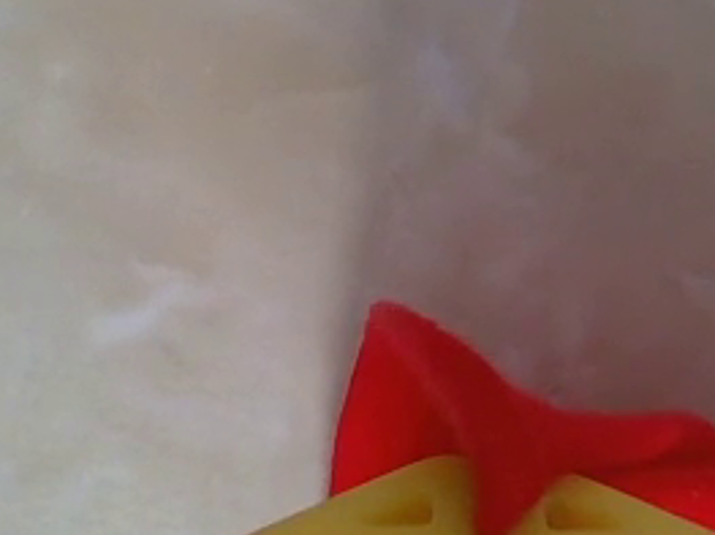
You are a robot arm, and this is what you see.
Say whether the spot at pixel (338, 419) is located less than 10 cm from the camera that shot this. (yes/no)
No.
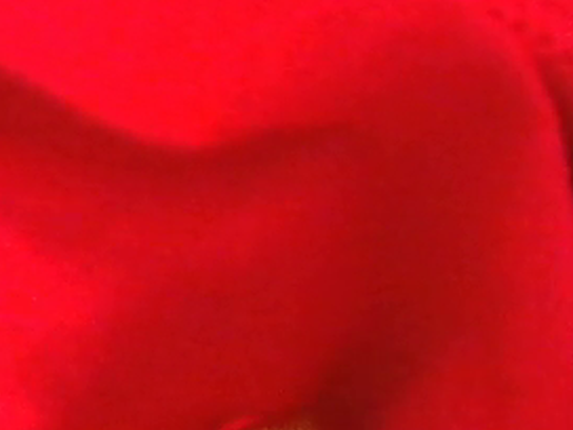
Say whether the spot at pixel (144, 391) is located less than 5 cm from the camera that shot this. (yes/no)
No.
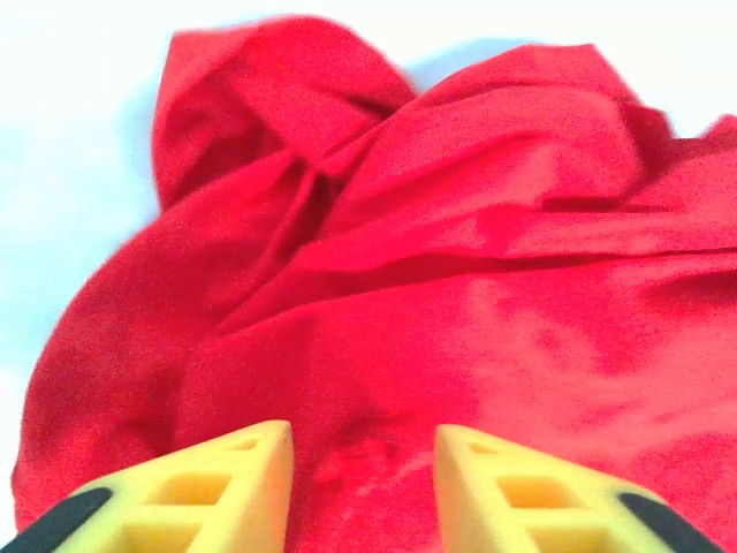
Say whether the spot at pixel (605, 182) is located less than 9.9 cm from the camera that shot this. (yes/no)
No.
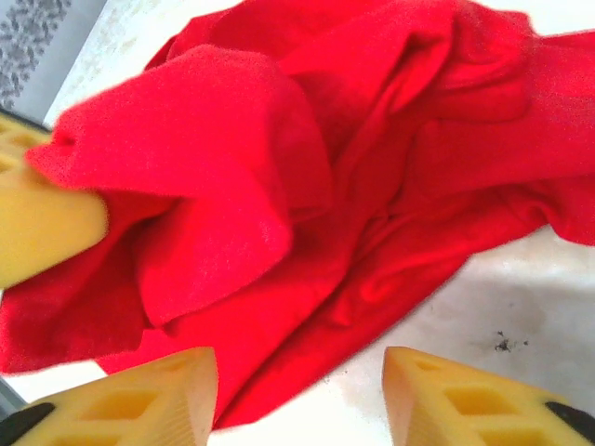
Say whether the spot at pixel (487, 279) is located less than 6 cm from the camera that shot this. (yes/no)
No.
